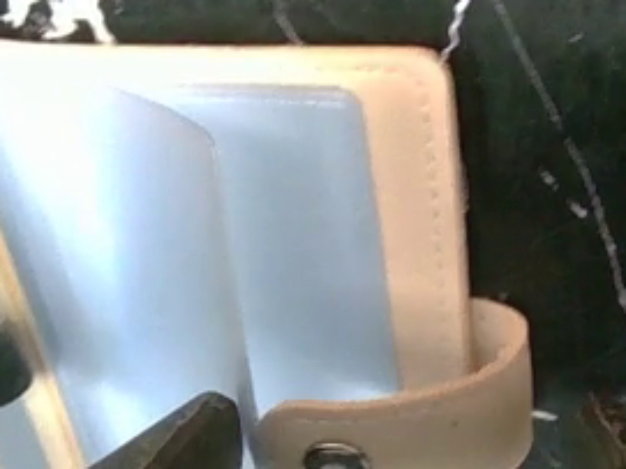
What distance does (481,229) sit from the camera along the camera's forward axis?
0.15 meters

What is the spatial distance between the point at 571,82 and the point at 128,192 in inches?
2.88

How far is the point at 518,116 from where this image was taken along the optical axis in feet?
0.45

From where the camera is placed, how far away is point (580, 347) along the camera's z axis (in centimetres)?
15.2

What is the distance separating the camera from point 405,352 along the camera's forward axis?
0.16 m

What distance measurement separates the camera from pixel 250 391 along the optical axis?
174 mm

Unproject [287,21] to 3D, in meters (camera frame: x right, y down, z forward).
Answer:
(-0.003, -0.030, 0.146)

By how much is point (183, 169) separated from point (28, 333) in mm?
52

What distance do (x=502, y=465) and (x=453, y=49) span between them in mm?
62

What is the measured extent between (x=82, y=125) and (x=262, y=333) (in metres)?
0.04

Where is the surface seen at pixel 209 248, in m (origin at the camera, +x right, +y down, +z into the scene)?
(-0.016, 0.002, 0.166)

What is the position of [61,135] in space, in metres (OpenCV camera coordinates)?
(-0.039, -0.015, 0.166)

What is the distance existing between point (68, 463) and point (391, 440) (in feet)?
0.30

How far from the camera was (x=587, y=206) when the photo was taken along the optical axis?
14.0 centimetres

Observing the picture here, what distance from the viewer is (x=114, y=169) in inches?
6.50

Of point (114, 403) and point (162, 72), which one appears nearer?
point (162, 72)

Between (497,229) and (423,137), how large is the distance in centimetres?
1.9

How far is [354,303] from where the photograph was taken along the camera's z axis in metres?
0.16

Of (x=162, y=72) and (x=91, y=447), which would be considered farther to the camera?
(x=91, y=447)

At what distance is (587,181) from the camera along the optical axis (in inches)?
5.45
